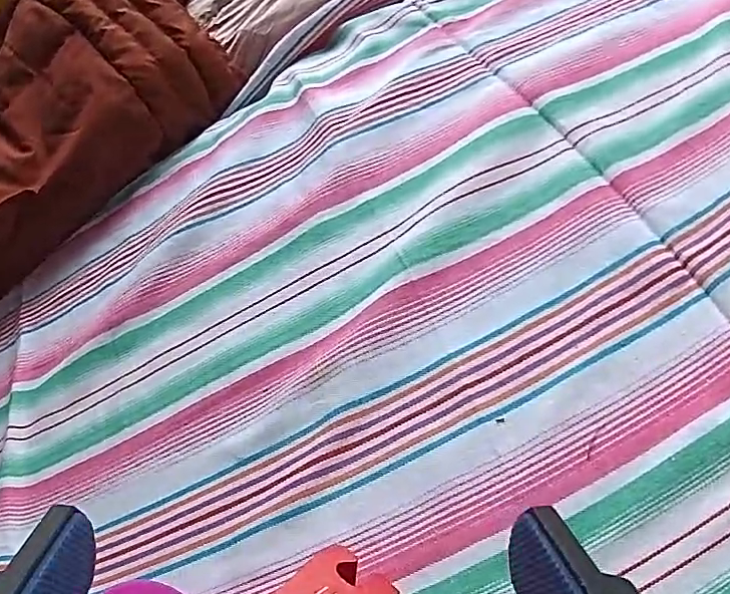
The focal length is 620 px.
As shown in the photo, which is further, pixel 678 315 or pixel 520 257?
pixel 520 257

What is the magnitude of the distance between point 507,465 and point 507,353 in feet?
0.144

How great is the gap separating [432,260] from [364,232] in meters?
0.044

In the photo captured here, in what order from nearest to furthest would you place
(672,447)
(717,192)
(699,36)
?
(672,447)
(717,192)
(699,36)

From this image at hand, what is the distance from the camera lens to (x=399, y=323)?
24.8 centimetres

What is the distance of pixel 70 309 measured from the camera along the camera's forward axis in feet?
1.103

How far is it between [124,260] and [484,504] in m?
0.253

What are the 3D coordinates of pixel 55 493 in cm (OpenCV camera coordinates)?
(-14.7, 9.3, 25.7)

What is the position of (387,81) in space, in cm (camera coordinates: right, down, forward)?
(1.5, -12.8, 35.2)

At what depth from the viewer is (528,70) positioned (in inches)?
12.42

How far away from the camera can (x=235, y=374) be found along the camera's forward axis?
0.264 meters

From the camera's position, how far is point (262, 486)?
8.88 inches

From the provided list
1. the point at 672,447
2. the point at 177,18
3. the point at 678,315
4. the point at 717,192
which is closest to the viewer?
the point at 672,447

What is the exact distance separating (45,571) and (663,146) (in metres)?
0.281

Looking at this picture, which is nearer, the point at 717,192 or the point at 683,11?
the point at 717,192

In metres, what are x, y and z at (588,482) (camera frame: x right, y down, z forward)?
(0.073, 0.058, 0.184)

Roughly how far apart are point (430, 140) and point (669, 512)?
0.214 m

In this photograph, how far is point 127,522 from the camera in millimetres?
235

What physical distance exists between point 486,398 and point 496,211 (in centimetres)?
9.1

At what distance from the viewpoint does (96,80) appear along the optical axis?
0.380m

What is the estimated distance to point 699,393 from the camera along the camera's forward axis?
7.34 inches

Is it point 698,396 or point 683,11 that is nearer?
point 698,396

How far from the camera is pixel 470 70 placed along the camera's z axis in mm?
335
